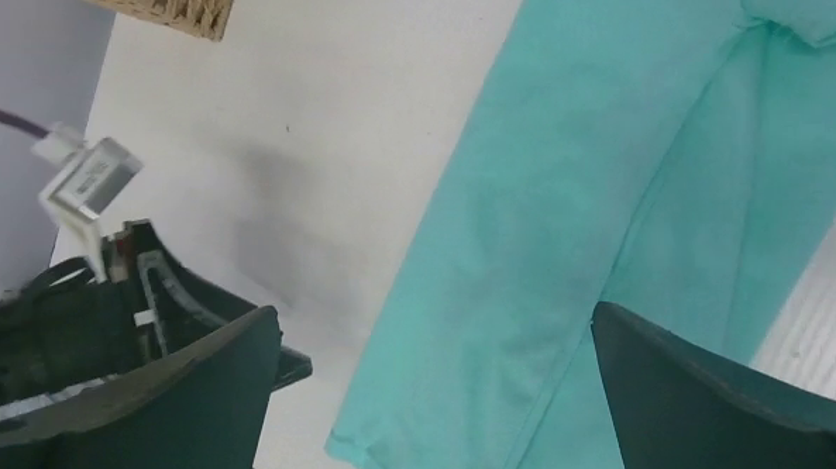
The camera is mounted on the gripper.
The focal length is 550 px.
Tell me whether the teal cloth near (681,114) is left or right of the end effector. right
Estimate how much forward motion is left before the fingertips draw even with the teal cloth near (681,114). about 177 mm
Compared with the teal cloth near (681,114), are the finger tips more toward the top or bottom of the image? bottom
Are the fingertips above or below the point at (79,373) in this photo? above
